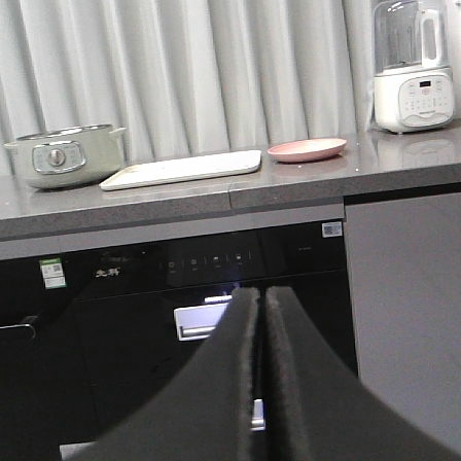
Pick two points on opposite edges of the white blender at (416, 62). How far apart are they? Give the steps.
True size ≈ 21.4 cm
Edges: (375, 65), (447, 60)
Size in the image = √((447 − 375)² + (65 − 60)²) = 72 px
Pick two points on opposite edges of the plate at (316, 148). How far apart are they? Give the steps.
True size ≈ 17.8 cm
Edges: (270, 155), (344, 145)
Size in the image = √((344 − 270)² + (155 − 145)²) = 75 px
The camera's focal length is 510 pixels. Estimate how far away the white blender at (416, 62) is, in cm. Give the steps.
Depth = focal length × true size / size in the image = 510 × 21.4 / 72 = 151.6 cm
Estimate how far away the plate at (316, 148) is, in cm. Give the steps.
Depth = focal length × true size / size in the image = 510 × 17.8 / 75 = 121.0 cm
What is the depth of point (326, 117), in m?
1.64
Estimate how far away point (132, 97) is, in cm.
161.5
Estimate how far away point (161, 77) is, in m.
1.60
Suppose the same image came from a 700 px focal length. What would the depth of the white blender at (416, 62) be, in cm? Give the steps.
Depth = focal length × true size / size in the image = 700 × 21.4 / 72 = 208.1 cm
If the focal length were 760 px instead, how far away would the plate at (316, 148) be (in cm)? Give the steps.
Depth = focal length × true size / size in the image = 760 × 17.8 / 75 = 180.4 cm
